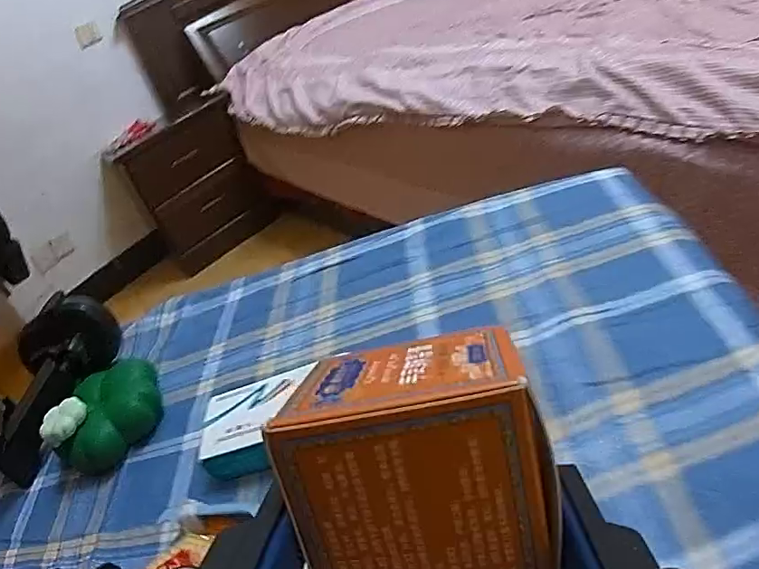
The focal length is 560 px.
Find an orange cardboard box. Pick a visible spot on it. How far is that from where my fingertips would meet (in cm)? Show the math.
Where the fingertips would meet: at (431, 490), depth ≈ 12.9 cm
Orange cardboard box: at (425, 469), depth ≈ 9.5 cm
Forward = object depth - fingertip depth = 9.5 - 12.9 = -3.4 cm
Right of the fingertips ≈ -0.1 cm
Down from the fingertips ≈ -1.4 cm
Distance = √(forward² + right² + down²) = √((-3.4)² + (-0.1)² + (-1.4)²) = 3.7 cm
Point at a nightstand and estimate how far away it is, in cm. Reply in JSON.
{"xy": [190, 179], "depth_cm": 169.8}
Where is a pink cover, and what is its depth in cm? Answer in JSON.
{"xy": [606, 71], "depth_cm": 75.0}
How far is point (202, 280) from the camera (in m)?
1.784
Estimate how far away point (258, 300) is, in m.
0.411
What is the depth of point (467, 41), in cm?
123.2
